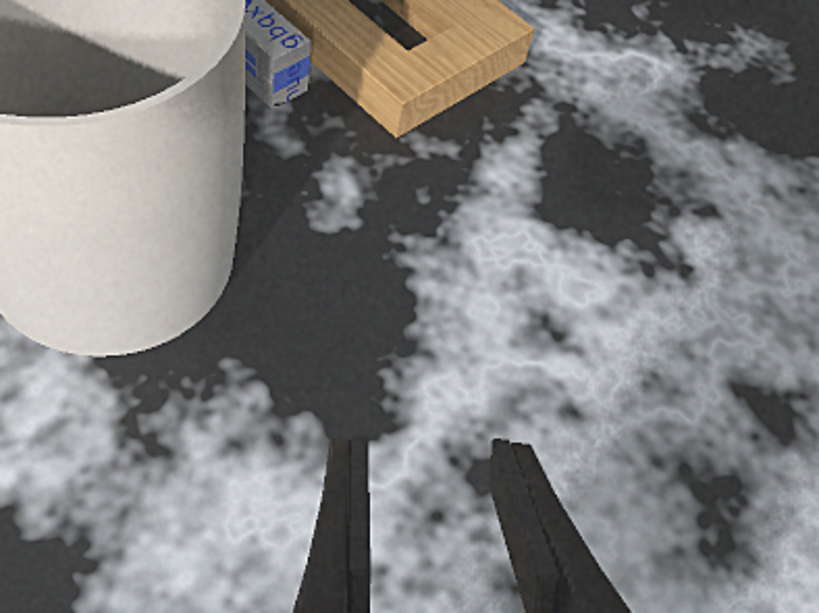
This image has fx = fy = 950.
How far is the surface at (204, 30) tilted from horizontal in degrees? 89 deg
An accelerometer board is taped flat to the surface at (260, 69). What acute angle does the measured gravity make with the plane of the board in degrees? 0 deg
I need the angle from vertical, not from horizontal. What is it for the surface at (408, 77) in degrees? 90 deg
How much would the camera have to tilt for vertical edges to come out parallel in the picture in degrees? 55 deg
